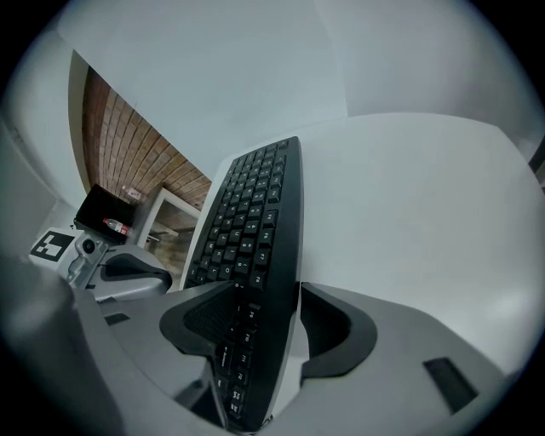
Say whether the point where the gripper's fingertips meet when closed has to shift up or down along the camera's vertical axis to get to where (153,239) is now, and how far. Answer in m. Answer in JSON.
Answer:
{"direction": "down", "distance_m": 0.423}

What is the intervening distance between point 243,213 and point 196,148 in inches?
11.09

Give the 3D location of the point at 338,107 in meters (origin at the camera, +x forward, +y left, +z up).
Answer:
(0.169, -0.117, 0.193)

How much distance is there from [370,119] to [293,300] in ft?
0.94

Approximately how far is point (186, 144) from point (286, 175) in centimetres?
30.9

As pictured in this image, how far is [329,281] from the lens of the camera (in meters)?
0.10

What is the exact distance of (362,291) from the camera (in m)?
0.09

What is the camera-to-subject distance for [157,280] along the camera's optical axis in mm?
93

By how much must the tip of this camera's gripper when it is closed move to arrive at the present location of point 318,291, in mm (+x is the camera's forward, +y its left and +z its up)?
(-25, -40, 1)

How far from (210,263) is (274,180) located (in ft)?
0.38

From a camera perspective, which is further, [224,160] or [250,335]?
[224,160]

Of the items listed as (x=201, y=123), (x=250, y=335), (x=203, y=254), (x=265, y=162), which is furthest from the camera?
(x=201, y=123)

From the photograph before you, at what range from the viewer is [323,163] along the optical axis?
161mm

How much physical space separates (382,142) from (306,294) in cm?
21.4

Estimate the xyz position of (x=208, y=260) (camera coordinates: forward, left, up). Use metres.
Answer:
(0.130, 0.070, -0.047)

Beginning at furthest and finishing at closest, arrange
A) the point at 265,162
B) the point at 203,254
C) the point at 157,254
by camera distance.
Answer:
the point at 157,254 → the point at 265,162 → the point at 203,254

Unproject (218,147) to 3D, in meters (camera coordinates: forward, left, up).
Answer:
(0.281, 0.131, 0.173)

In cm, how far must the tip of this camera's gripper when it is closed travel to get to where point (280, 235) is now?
4.1

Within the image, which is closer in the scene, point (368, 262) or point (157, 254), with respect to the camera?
point (368, 262)

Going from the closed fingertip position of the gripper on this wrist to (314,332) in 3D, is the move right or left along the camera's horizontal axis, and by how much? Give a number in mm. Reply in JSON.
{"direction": "right", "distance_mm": 40}

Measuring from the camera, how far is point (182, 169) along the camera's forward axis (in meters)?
0.59

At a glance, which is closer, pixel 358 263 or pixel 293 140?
pixel 358 263

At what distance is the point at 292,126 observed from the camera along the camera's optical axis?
0.22 m

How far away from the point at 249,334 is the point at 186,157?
0.42m

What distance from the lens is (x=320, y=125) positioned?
197 millimetres

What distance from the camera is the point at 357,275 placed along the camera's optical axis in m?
0.10

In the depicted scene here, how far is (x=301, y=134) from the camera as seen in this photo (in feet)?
0.68
